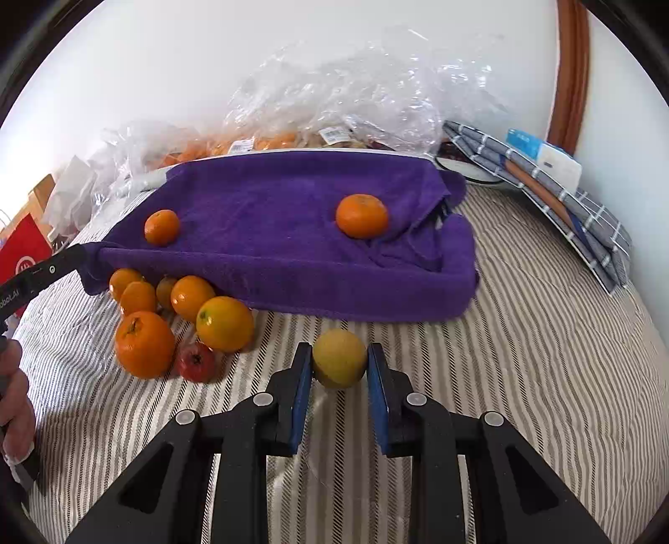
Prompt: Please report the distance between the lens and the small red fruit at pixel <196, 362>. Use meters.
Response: 0.121 meters

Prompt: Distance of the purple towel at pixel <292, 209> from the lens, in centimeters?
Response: 24.5 centimeters

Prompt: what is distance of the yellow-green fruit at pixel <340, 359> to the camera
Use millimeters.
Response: 102 millimeters

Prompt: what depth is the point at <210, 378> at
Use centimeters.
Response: 12.6 centimeters

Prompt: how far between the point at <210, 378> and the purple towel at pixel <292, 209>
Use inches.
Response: 7.0 inches

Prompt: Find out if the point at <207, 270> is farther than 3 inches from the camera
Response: yes

